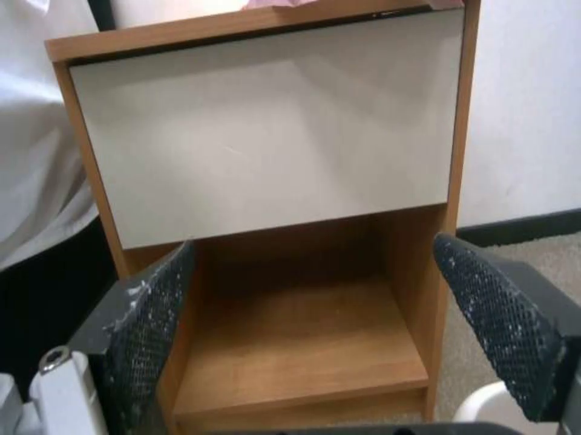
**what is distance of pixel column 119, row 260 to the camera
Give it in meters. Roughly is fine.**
0.33 m.

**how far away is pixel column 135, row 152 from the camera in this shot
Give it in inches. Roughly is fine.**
12 in.

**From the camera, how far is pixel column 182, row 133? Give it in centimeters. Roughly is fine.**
29 cm.

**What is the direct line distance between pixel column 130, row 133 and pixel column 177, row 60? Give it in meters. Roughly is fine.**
0.07 m.

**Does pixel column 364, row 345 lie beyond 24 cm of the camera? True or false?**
True.

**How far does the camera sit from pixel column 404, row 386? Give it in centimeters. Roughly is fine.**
42 cm.

